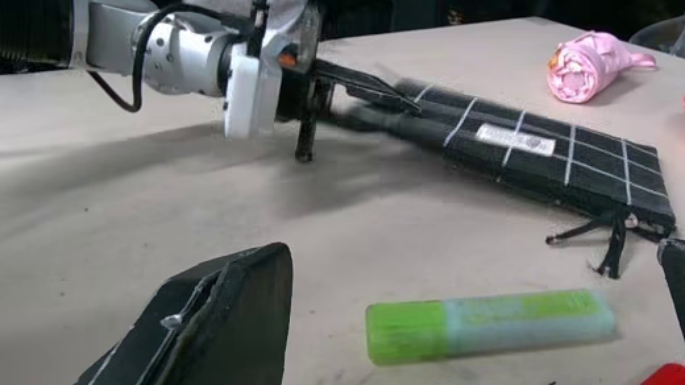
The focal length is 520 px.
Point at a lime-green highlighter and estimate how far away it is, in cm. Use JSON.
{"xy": [440, 328], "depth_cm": 23.1}
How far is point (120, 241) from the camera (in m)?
0.307
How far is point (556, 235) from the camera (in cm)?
30.6
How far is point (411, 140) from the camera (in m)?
0.365
